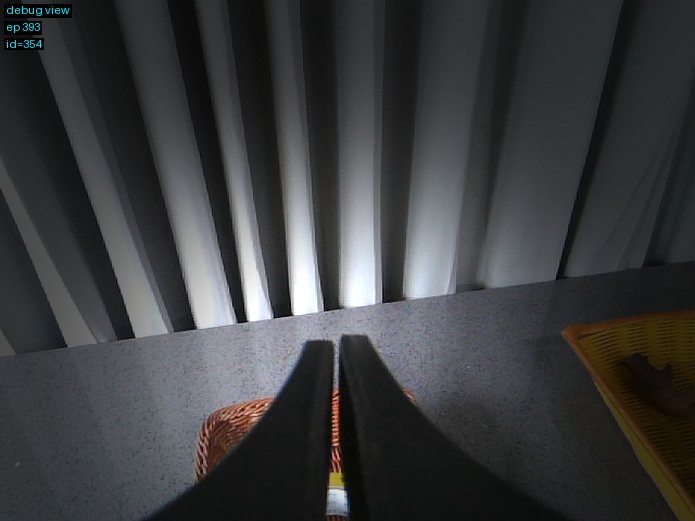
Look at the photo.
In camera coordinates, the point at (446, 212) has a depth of 76.3 cm.
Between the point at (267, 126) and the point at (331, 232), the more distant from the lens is the point at (331, 232).
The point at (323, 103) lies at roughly 65.9 cm from the camera.
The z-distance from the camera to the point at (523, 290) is 86.9 cm.
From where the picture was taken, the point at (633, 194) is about 79.5 cm away.
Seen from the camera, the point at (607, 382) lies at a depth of 63.8 cm.
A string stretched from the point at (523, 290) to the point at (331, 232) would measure 33.5 cm.
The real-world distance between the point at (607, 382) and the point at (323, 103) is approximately 48.0 cm.
